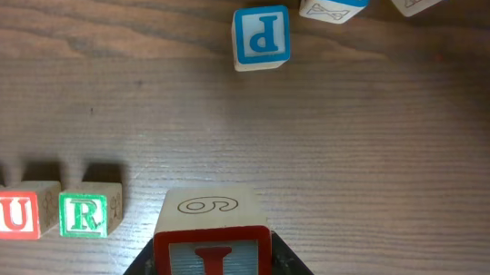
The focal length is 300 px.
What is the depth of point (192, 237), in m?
0.074
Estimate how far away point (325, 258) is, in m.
0.209
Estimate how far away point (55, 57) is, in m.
0.197
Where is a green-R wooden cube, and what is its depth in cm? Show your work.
Position in the image: (89, 201)
Opposite edges: (59, 209), (121, 209)
Apparent span = 121 - 59 = 62 px
Real span ≈ 3.8 cm
Distance = focal length × real span / apparent span = 300 × 3.8 / 62 = 18.4 cm
